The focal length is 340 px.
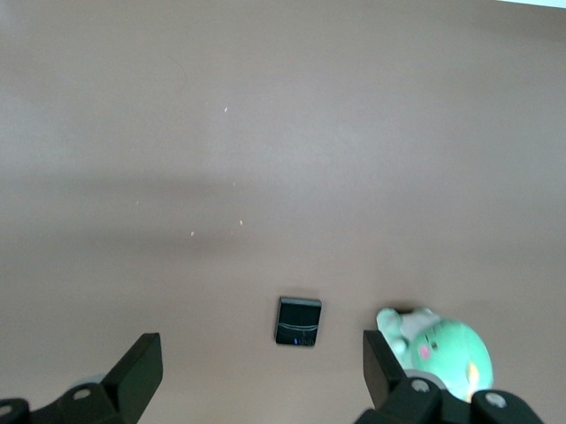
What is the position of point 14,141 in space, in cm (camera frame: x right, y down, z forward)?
(-40.8, -10.8, 51.1)

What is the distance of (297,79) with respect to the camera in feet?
1.768

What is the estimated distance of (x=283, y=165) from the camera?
555 millimetres

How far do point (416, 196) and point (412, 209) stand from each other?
23mm

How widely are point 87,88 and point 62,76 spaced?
39 millimetres

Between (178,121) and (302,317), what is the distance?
1.255 feet

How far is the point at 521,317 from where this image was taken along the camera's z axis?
2.084 feet

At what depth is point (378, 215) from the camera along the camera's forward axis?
582 mm

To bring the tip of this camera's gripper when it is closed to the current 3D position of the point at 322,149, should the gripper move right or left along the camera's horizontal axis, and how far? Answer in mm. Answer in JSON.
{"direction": "right", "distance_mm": 71}

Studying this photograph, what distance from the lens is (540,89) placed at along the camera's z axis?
0.577 metres

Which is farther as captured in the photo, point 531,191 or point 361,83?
point 531,191

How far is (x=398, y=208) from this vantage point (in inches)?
22.97

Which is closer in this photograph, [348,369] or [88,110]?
[88,110]

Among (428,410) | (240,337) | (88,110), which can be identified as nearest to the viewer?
(428,410)

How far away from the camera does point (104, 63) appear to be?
1.671 feet

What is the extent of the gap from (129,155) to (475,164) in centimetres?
57.2

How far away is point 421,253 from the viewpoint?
0.599 m

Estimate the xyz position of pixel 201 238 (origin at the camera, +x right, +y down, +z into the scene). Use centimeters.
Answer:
(-13.7, 4.0, 55.9)

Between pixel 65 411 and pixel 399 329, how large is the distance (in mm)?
529

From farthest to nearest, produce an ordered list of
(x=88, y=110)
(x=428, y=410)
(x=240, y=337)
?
(x=240, y=337) → (x=88, y=110) → (x=428, y=410)

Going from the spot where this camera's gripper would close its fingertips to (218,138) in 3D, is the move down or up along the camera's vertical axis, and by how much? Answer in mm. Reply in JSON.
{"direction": "up", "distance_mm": 179}

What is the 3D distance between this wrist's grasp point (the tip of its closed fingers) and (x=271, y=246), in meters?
0.409

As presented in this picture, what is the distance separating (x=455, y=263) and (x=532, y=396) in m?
0.325

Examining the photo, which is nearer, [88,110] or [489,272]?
[88,110]

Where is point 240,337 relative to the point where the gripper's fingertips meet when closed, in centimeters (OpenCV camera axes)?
(-6.5, 15.5, 42.5)

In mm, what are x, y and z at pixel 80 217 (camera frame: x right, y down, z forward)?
(-323, 7, 535)

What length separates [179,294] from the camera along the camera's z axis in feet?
1.863
